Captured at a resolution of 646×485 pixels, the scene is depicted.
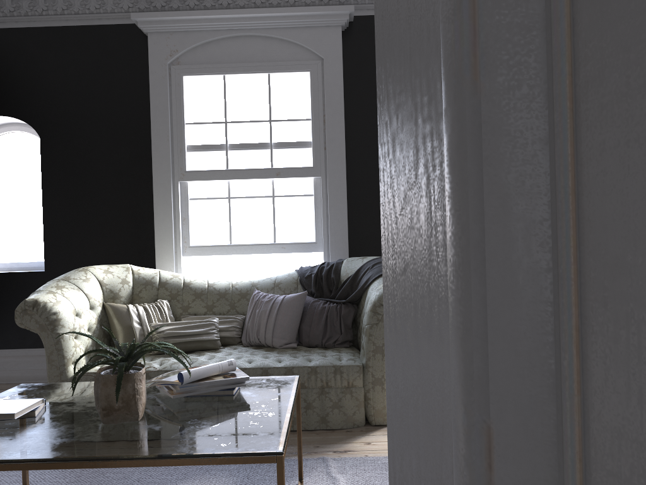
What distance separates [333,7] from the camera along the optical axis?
17.0 ft

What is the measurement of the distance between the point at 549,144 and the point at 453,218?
39 mm

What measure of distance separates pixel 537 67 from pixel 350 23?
18.6 feet

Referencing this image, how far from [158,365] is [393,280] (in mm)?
3946

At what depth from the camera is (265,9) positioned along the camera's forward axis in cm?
519

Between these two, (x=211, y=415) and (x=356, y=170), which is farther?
(x=356, y=170)

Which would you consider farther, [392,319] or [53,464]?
[53,464]

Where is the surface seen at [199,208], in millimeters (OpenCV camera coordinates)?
(-1203, -436, 5429)

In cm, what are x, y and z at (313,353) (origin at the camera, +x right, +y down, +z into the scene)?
(-7, 74, 417)

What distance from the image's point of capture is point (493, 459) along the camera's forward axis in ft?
0.64

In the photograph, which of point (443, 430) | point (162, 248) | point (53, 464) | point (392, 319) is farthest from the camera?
point (162, 248)

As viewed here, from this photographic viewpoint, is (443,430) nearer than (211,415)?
Yes

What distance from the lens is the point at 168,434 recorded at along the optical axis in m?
2.01

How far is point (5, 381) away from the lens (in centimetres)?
545

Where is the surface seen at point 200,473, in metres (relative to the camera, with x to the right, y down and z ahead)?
(-0.67, 1.20, 3.07)

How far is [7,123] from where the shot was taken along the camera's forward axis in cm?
576

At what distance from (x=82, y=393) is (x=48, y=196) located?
3.43 metres

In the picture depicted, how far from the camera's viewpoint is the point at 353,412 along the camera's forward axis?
3784 millimetres

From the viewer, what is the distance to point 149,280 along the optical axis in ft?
15.6

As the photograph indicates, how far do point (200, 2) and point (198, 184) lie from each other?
1.75 metres

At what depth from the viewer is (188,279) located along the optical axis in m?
4.89

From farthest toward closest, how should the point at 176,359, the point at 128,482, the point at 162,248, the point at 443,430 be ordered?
1. the point at 162,248
2. the point at 128,482
3. the point at 176,359
4. the point at 443,430

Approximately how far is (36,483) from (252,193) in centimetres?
315
